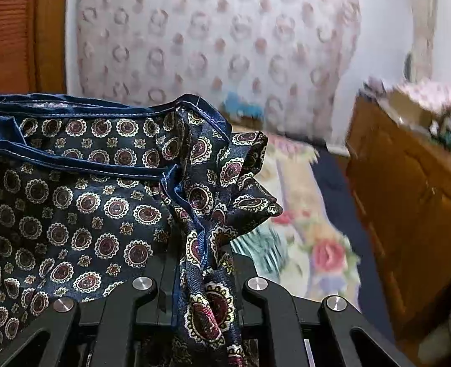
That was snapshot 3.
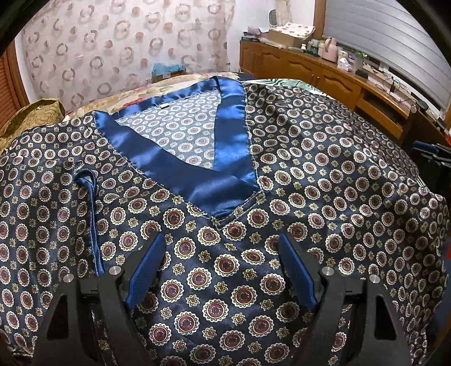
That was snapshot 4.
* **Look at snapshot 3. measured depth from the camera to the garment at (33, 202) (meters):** 0.13
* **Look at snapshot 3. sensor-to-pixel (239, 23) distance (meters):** 1.59
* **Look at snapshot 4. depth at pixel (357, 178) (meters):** 0.15
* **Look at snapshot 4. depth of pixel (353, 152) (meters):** 0.17
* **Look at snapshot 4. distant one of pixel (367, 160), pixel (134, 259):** pixel (367, 160)
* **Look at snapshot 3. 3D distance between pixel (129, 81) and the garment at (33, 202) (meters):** 1.98
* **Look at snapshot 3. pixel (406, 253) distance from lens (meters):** 1.07
